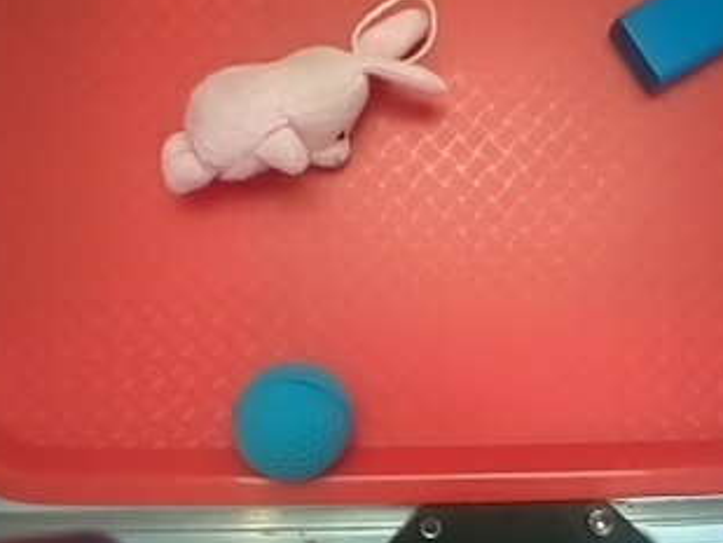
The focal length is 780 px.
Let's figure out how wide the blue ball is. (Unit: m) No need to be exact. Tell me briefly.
0.04 m or so.

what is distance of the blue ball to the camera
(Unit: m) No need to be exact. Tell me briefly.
Roughly 0.26 m.

